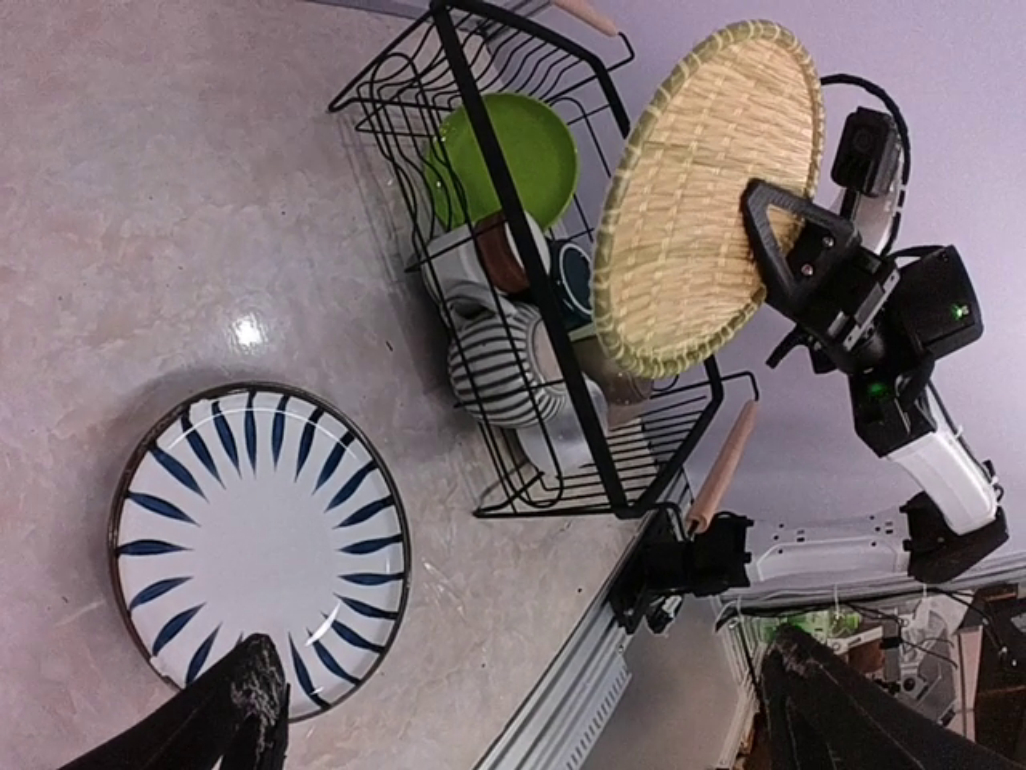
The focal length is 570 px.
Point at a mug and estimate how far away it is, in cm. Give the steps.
Position in the image: (504, 368)
Edge pixels: (474, 284), (522, 427)
Size in pixels = √((522 − 474)² + (427 − 284)²) = 151 px
Actual size ≈ 11.8 cm
Distance = focal length × actual size ÷ size in pixels = 570 × 11.8 ÷ 151 = 44.5 cm
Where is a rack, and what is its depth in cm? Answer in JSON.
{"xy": [387, 103], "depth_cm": 47.4}
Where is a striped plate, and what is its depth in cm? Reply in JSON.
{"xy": [258, 520], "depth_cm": 31.0}
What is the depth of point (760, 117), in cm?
22.4
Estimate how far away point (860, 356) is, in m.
0.34
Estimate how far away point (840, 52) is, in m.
0.53
